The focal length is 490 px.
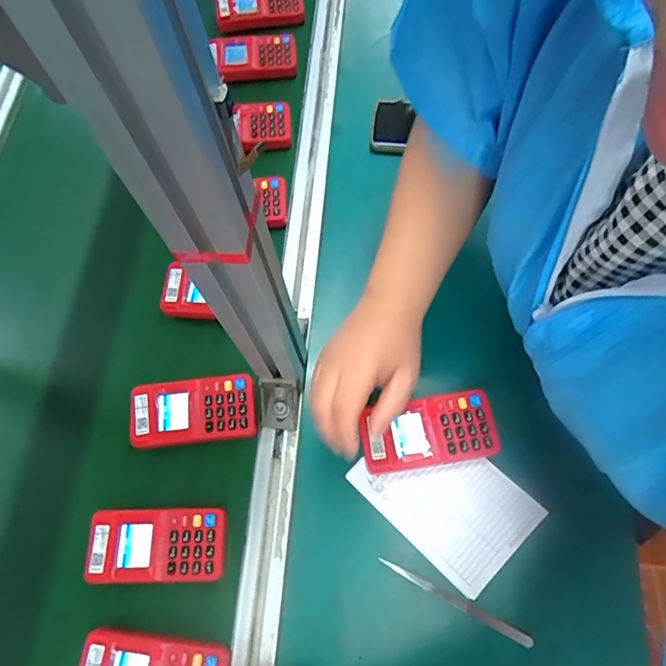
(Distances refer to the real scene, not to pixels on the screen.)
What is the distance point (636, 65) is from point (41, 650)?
23.82 inches

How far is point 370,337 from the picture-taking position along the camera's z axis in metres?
0.37

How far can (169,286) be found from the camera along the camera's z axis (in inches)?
20.67

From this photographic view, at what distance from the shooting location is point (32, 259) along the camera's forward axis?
598 millimetres

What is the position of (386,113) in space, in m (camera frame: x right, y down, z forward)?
(0.064, -0.265, 0.600)

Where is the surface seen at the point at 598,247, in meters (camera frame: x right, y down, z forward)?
(0.124, -0.040, 0.232)

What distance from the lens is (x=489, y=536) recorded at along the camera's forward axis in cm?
43.0

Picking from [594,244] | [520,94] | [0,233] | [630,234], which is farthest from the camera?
[0,233]

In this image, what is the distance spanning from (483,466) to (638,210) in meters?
0.30

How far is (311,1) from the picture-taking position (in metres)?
0.66

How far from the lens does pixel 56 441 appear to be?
49.9cm

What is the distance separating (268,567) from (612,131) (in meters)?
0.41

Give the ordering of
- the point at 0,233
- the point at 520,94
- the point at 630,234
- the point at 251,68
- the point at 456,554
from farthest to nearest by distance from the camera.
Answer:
the point at 251,68 → the point at 0,233 → the point at 456,554 → the point at 520,94 → the point at 630,234

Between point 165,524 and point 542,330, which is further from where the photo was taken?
point 165,524

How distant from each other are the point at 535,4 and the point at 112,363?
0.48 m

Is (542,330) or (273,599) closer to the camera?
(542,330)

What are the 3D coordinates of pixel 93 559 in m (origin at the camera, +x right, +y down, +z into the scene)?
(-0.214, 0.202, 0.426)

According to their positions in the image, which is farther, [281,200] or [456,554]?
[281,200]

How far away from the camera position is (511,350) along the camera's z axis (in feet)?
2.10

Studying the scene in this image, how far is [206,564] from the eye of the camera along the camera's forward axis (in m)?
0.43

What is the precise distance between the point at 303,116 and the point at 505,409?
451mm

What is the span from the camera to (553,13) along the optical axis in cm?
23.4

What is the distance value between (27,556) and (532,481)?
0.57m
